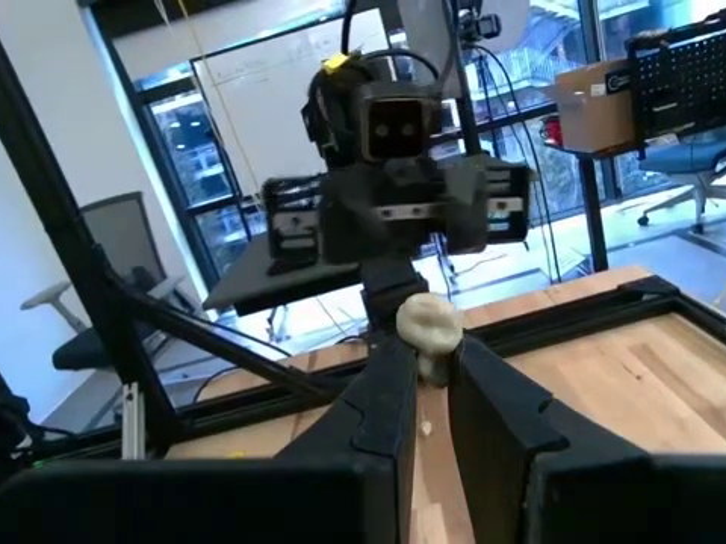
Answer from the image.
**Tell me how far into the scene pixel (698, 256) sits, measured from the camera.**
Around 8.5 feet.

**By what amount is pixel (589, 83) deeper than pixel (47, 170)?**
I'd say 4.9 feet.

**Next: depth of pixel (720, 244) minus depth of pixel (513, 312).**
Pixel (720, 244) is farther by 6.1 feet.

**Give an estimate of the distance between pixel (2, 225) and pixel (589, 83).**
~10.3 feet

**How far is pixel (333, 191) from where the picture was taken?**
It's about 1.0 feet away.

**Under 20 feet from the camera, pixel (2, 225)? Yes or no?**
Yes

